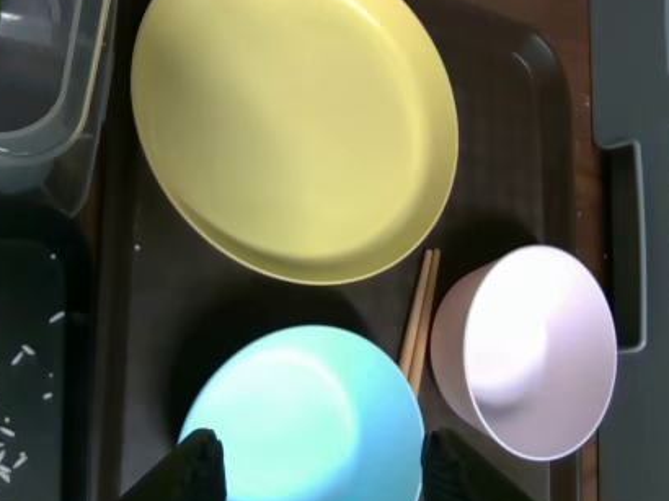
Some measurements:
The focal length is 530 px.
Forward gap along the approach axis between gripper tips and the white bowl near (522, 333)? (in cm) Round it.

Approx. 22 centimeters.

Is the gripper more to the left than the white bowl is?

Yes.

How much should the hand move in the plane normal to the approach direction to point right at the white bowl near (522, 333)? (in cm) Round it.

Right: 13 centimeters and down: 12 centimeters.

